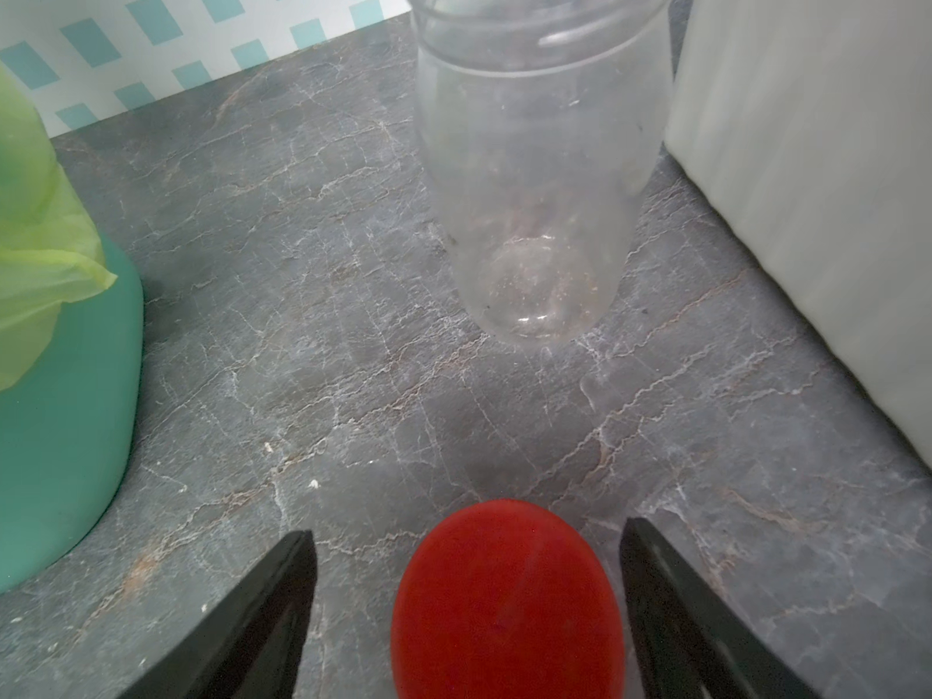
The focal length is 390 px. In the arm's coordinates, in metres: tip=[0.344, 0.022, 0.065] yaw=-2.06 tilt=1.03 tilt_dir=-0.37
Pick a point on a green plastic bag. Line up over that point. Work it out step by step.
Green plastic bag: at (4, 239)
Spot straight below the gripper: (489, 574)
Gap right in the image ~ -0.153 m
Gap up in the image ~ 0.089 m
Image right, in the arm's axes = (cos(yaw), sin(yaw)) = (cos(-2.06), sin(-2.06)) = (-0.470, -0.883)
Image up, in the arm's axes = (-sin(yaw), cos(yaw)) = (0.883, -0.470)
Move = gap right * image right + gap up * image up = -0.153 * (-0.470, -0.883) + 0.089 * (0.883, -0.470) = (0.150, 0.093) m
Goal = tip + move = (0.344, 0.022) + (0.150, 0.093) = (0.494, 0.115) m
Distance to move = sqrt(0.150**2 + 0.093**2) = 0.176 m
Lined up to begin with (within 0.02 m)? 0.176 >= 0.02, so no
